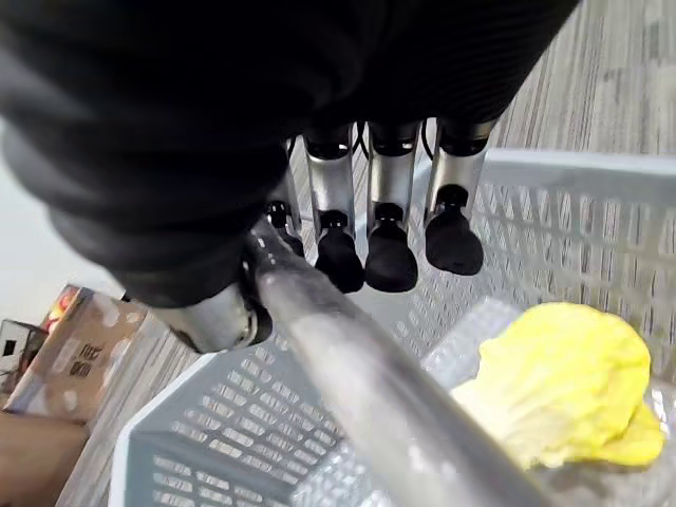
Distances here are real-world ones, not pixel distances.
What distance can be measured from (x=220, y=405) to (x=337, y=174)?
24.4 centimetres

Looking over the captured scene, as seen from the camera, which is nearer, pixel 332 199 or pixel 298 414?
pixel 332 199

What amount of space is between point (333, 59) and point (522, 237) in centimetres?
25.1

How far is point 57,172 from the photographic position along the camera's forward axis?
52mm

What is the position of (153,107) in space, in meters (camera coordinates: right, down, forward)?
(-0.025, -0.023, 0.046)

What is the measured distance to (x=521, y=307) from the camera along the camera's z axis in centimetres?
30.9

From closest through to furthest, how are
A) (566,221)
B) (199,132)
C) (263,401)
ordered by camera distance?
(199,132)
(566,221)
(263,401)

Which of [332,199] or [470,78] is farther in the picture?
[332,199]

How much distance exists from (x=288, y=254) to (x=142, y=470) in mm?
255

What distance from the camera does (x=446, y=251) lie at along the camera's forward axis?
125mm

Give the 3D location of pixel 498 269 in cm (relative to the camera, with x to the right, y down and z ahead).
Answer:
(16.0, 0.4, 30.6)

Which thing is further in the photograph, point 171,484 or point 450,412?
point 171,484

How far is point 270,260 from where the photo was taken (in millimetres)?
92

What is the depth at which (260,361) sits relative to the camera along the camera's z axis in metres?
0.287

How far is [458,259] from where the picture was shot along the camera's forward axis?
0.125 meters

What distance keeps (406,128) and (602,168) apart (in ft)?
0.462

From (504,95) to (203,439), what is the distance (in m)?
0.325

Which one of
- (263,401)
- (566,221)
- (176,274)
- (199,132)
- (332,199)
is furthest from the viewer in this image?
(263,401)

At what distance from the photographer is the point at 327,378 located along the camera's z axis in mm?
70

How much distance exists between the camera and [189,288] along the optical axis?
7.6 cm

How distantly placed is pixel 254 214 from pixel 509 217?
23.7 cm

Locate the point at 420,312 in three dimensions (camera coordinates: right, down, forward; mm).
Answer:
(92, 47, 325)

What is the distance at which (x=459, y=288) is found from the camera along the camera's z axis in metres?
0.333
